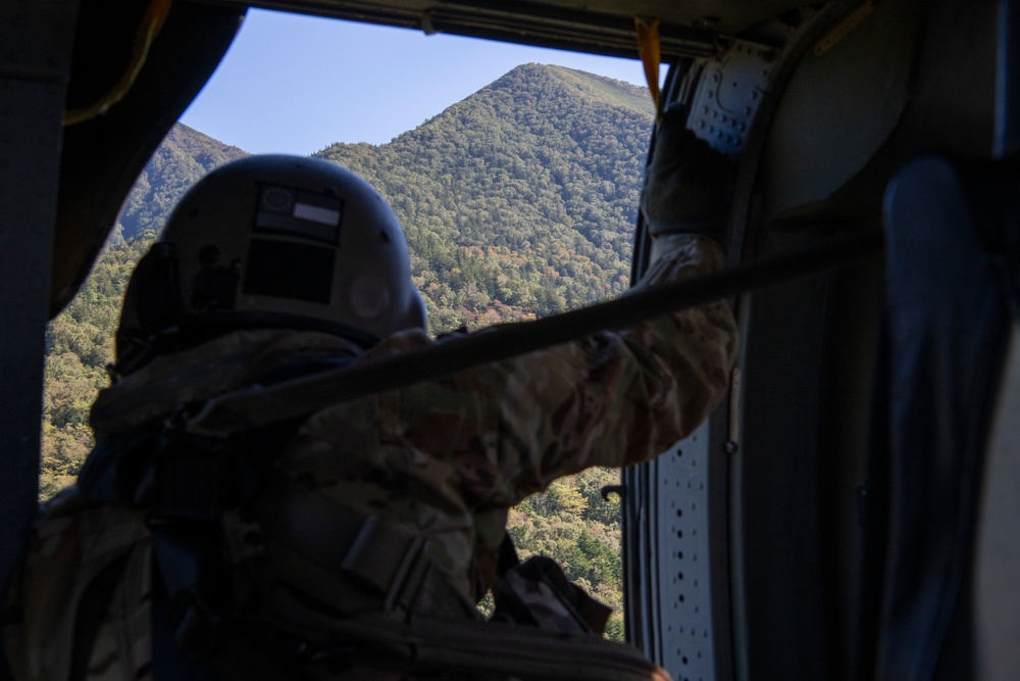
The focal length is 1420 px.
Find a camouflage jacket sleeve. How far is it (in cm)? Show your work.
Pixel: (573, 396)
Endpoints: (396, 445), (735, 335)
Span in pixels = √((735 − 396)² + (445 − 335)²) = 356 px
Real span ≈ 31.5 cm
Depth = focal length × real span ÷ span in pixels = 1420 × 31.5 ÷ 356 = 125.6 cm
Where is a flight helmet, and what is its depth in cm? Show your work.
Pixel: (272, 259)
Endpoints: (129, 287), (401, 235)
Span in pixels = √((401 − 129)² + (287 − 235)²) = 277 px
Real span ≈ 25.9 cm
Depth = focal length × real span ÷ span in pixels = 1420 × 25.9 ÷ 277 = 132.8 cm
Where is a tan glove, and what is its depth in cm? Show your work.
Pixel: (683, 186)
Endpoints: (683, 110), (685, 239)
Span in pixels = √((685 − 683)² + (239 − 110)²) = 129 px
Real span ≈ 14.7 cm
Depth = focal length × real span ÷ span in pixels = 1420 × 14.7 ÷ 129 = 161.8 cm
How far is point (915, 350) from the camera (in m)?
0.840
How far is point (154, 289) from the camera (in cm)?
130.1
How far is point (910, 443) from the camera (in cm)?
83.9
